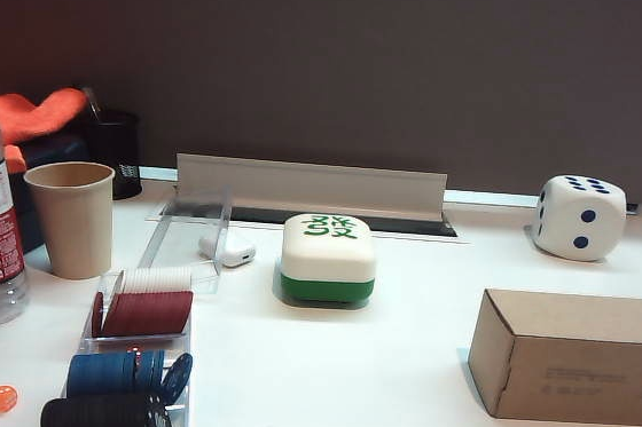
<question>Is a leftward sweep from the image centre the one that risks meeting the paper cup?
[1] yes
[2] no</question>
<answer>1</answer>
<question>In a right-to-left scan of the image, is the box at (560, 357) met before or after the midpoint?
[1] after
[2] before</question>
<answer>2</answer>
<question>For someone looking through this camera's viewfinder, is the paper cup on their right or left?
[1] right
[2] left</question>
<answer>2</answer>
